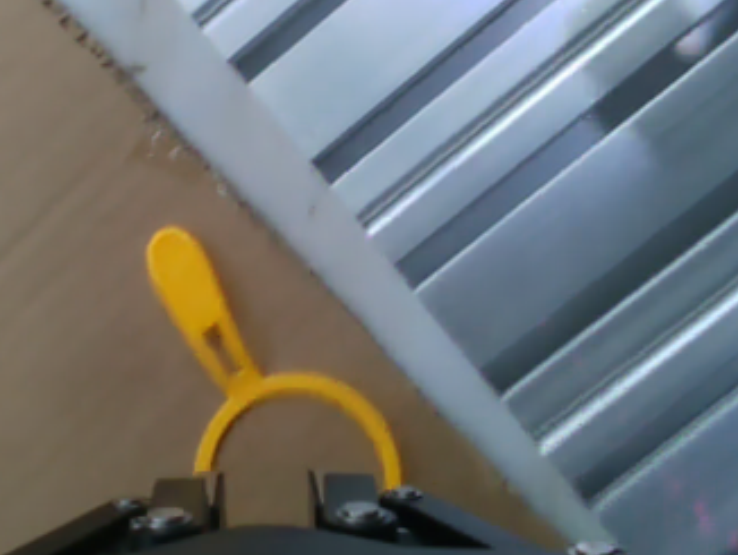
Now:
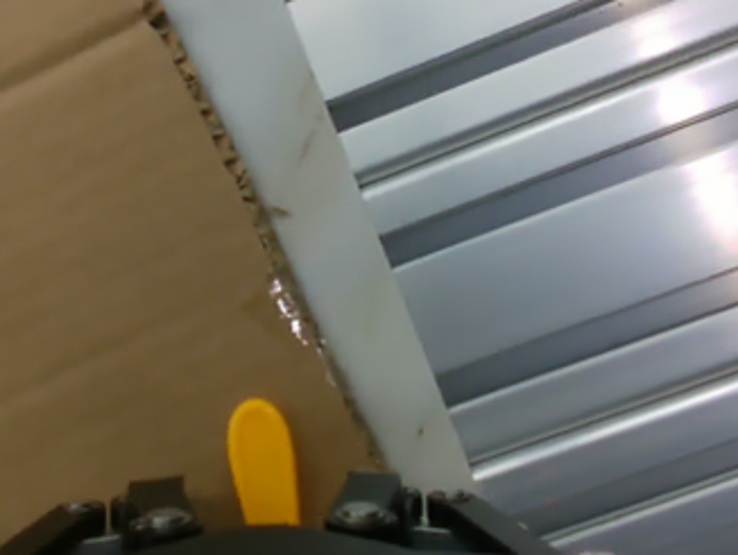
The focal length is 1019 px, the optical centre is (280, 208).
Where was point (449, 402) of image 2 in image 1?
[330, 179]
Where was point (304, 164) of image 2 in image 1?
[145, 20]
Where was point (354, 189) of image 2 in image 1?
[194, 28]
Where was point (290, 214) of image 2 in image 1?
[146, 66]
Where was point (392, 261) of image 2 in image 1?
[246, 77]
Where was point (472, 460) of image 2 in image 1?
[364, 221]
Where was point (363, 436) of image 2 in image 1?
[265, 227]
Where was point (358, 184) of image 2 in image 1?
[197, 23]
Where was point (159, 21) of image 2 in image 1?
out of view
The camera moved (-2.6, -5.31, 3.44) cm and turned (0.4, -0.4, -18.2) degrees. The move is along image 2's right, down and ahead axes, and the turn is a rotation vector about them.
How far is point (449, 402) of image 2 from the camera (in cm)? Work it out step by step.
Same point in image 1: (330, 179)
Lens distortion: small
Without the rotation = (330, 179) rotated by (-0.4, 0.4, 18.2) degrees = (342, 204)
Parallax in y = 204 − 402 = -198 px
Pixels from centre = 204 − 208 = -4 px
Depth = (focal length × move down − pixels from centre × move ahead) ÷ parallax = (1019 × (-5.31) − (-4) × 3.44) ÷ (-198) = (-5410.89 − (-13.76)) ÷ (-198) = -5397.13 ÷ (-198) = 27.3 cm
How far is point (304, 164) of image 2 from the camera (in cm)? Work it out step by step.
Same point in image 1: (145, 20)
Lens distortion: small
Without the rotation = (145, 20) rotated by (-0.4, 0.4, 18.2) degrees = (216, -4)
Parallax in y = -4 − 164 = -168 px
Pixels from centre = -4 − 208 = -212 px
Depth = (focal length × move down − pixels from centre × move ahead) ÷ parallax = (1019 × (-5.31) − (-212) × 3.44) ÷ (-168) = (-5410.89 − (-729.28)) ÷ (-168) = -4681.61 ÷ (-168) = 27.9 cm
